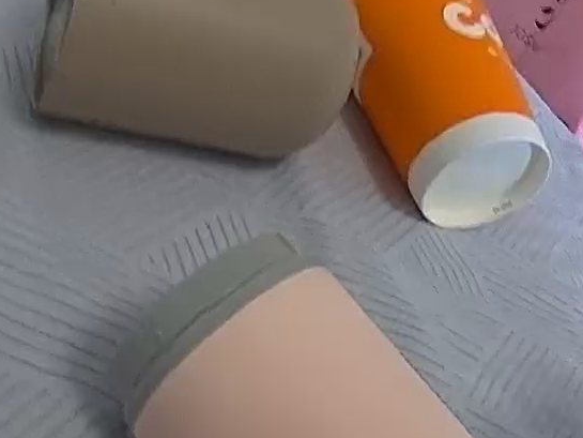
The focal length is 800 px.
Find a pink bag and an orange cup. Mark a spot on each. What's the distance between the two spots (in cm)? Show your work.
Pink bag: at (576, 2), depth ~ 90.7 cm
Orange cup: at (440, 94), depth ~ 30.6 cm
Offset in the image plane ~ 41.2 cm
Depth offset = 90.7 - 30.6 = 60.1 cm
Distance = sqrt(offset in the image plane**2 + depth offset**2) = sqrt(41.2**2 + 60.1**2) = 72.9 cm
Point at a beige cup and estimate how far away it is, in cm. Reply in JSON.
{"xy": [291, 422], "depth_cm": 15.9}
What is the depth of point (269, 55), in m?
0.252
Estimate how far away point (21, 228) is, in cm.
22.7
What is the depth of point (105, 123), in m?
0.258
